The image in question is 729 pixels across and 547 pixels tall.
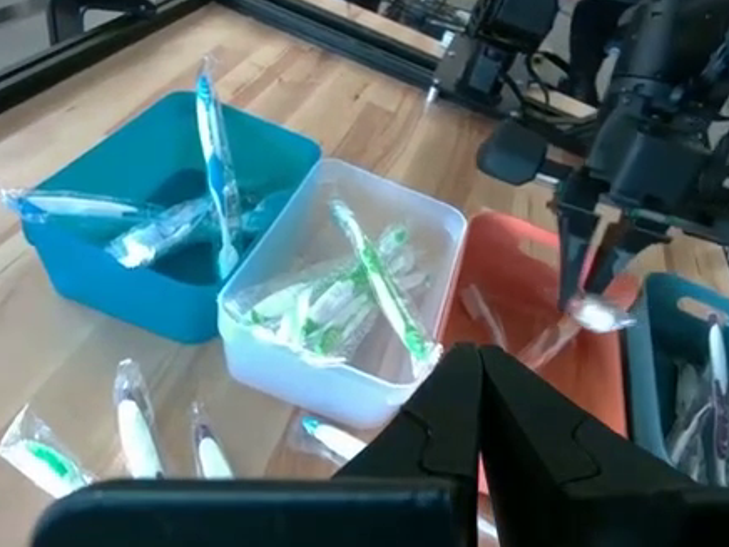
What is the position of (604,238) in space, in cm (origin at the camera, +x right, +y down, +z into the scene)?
(16.4, -2.4, 35.4)

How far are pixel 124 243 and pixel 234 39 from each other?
449 mm

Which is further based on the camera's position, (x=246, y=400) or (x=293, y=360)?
(x=246, y=400)

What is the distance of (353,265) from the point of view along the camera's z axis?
364mm

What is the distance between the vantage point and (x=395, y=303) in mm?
333

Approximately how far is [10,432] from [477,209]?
421mm

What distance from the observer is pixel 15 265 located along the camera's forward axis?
37.5cm

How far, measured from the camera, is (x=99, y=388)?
32.8 cm

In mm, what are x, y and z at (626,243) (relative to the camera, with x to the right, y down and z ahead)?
(171, -20, 337)

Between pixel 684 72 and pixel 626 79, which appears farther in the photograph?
pixel 626 79

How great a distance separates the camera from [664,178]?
0.284 meters

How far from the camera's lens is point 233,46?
2.161 feet

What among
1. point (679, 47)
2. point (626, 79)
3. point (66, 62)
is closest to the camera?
point (679, 47)

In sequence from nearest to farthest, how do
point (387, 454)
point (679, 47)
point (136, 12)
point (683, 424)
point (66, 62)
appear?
point (387, 454)
point (679, 47)
point (683, 424)
point (66, 62)
point (136, 12)

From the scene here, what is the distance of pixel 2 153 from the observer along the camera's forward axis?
44.4 centimetres

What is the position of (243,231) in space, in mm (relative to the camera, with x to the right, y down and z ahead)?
(-87, -30, 411)

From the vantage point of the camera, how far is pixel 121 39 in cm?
58.9

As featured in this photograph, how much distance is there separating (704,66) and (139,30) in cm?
55.6

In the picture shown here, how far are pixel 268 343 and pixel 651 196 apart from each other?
229 millimetres

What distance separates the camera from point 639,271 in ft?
1.792

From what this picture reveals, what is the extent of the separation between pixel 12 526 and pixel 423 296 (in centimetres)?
27.6

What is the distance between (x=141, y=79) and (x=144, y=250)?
32.6 centimetres
